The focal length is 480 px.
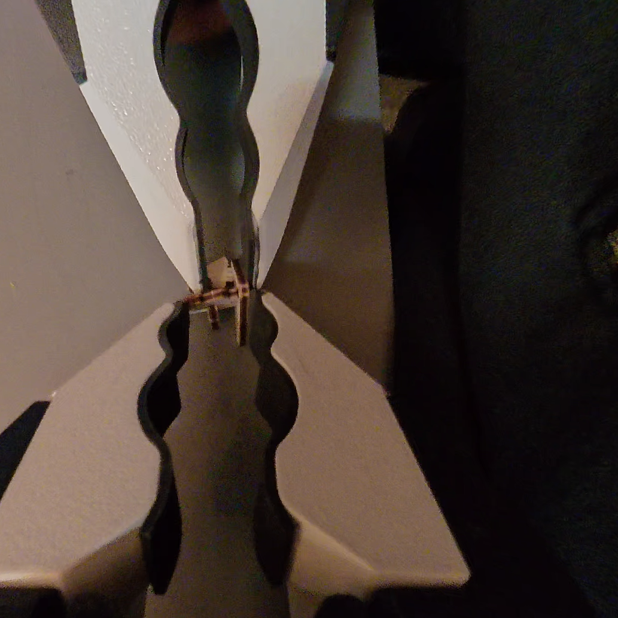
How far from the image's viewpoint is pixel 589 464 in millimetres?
113

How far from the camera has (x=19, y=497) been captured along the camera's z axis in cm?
6.5

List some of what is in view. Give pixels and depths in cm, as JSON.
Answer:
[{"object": "small wooden assembly", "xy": [226, 303], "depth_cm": 15.1}]

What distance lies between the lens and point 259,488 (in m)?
0.143

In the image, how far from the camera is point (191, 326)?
16.6 centimetres

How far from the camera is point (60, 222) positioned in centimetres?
16.8

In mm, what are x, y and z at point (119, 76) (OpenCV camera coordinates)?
(-48, -58, 120)

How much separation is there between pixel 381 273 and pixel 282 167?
7.4 cm

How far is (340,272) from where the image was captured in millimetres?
191

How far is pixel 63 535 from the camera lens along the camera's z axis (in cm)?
6.1

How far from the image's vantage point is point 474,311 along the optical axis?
153 millimetres

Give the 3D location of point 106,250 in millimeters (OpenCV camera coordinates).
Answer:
(-75, -21, 168)
